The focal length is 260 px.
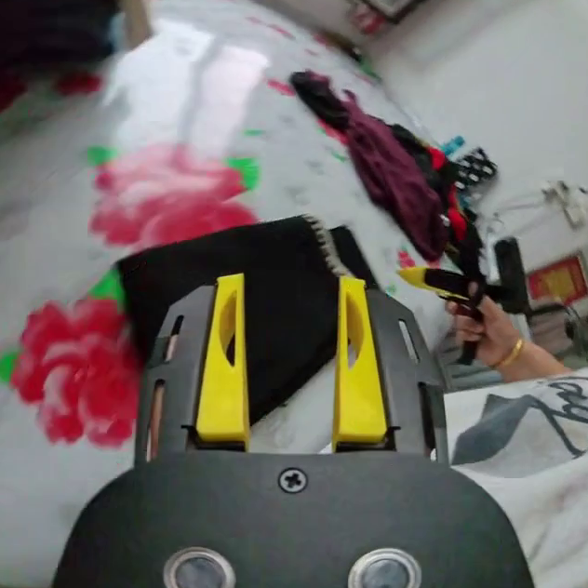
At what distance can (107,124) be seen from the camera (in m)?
0.287

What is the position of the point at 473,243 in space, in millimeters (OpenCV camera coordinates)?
(796, -214, 987)

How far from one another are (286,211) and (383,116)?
1197mm

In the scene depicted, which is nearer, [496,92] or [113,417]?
[113,417]

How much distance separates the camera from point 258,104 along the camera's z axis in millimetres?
526

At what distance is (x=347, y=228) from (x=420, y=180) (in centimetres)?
47.4

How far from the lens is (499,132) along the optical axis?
4.240 feet

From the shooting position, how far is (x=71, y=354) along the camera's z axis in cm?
20.0

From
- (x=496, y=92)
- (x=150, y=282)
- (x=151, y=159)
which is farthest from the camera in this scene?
(x=496, y=92)

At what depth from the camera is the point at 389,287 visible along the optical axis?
21.69 inches

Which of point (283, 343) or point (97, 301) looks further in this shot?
point (283, 343)

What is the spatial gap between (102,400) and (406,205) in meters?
0.834

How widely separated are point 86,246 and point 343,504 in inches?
12.77

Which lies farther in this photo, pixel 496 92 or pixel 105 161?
pixel 496 92

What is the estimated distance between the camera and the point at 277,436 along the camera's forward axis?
0.955 feet

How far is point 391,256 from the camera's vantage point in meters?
0.611

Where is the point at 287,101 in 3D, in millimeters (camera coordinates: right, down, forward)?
(-19, -540, 617)

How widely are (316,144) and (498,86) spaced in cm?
187.5

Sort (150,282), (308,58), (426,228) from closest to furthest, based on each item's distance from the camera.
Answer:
(150,282), (426,228), (308,58)

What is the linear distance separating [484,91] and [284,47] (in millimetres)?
1555

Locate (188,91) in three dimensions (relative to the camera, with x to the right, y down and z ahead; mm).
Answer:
(-220, -408, 410)

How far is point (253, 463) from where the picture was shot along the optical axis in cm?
5.2

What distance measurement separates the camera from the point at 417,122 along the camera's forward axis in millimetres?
1679
